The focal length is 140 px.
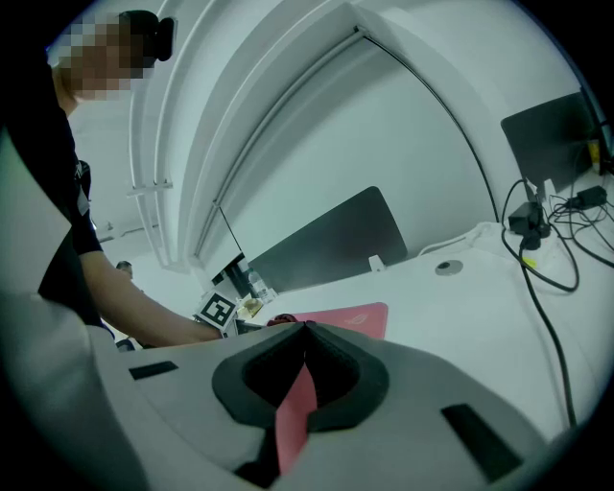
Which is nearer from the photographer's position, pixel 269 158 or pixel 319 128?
pixel 319 128

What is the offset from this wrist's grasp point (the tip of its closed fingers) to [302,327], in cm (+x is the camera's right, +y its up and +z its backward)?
(0.4, -0.6, 0.8)

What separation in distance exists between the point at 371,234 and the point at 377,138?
459 millimetres

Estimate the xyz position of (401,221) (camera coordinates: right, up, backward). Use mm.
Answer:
(427, 118, -583)

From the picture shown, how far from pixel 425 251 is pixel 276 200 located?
856mm

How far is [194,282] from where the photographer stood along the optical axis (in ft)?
8.418

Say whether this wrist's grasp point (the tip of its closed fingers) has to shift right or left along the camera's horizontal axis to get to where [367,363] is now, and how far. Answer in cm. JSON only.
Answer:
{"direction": "right", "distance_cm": 3.4}

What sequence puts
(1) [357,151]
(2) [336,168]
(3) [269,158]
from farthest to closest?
(3) [269,158], (2) [336,168], (1) [357,151]

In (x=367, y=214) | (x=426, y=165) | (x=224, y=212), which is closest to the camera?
(x=367, y=214)

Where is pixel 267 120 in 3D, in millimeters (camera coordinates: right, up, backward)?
(-252, 807, -733)

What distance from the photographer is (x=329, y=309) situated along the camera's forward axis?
0.403 m

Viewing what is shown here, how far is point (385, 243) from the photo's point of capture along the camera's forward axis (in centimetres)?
41.0

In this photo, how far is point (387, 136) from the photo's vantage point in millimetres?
488

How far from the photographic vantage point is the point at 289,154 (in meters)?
0.765

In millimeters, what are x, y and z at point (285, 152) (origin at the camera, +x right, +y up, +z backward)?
(-127, 563, -773)

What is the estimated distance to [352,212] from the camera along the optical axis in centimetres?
43.1

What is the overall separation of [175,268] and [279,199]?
3312 mm

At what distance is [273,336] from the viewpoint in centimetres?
8.0

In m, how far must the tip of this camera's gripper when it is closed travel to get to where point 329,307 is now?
0.338

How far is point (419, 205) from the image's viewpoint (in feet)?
1.702

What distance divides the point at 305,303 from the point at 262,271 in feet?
1.223

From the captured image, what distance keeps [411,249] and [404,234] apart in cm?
8.1

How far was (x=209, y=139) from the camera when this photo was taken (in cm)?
84.2

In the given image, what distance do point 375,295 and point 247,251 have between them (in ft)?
4.072

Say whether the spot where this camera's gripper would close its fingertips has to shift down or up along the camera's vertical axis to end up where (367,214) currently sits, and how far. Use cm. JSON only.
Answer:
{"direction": "up", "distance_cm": 15.1}

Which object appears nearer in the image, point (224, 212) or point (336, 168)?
point (336, 168)

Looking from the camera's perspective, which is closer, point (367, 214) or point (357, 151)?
point (367, 214)
